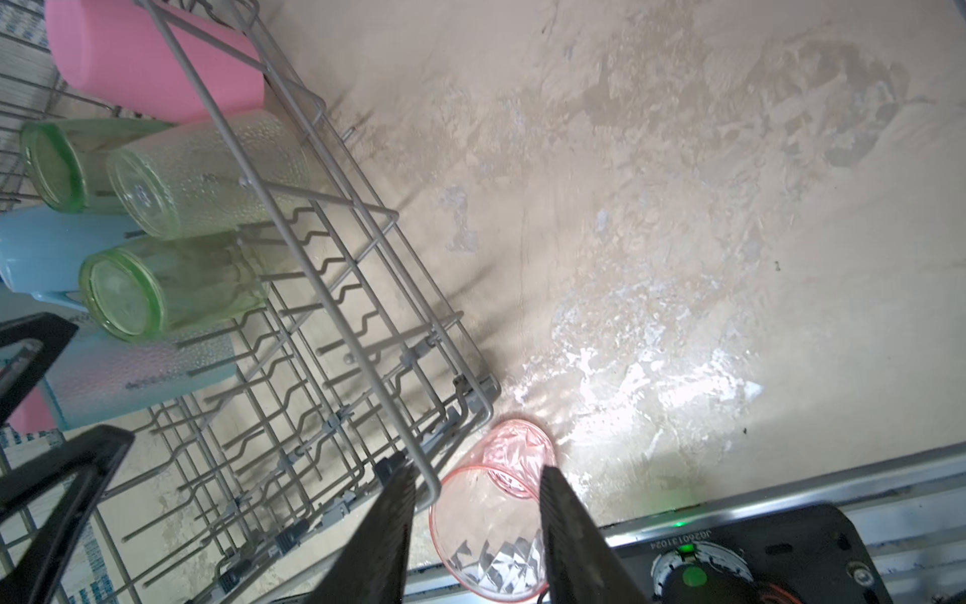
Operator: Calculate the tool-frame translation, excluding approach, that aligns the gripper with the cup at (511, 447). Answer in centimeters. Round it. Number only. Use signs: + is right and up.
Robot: (3, -15)
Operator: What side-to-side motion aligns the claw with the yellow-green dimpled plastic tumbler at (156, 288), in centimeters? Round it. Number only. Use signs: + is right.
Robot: -22
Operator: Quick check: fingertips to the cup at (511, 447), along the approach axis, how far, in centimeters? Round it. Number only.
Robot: 14
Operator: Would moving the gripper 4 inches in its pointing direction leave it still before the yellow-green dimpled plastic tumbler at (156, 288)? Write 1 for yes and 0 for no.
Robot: 1
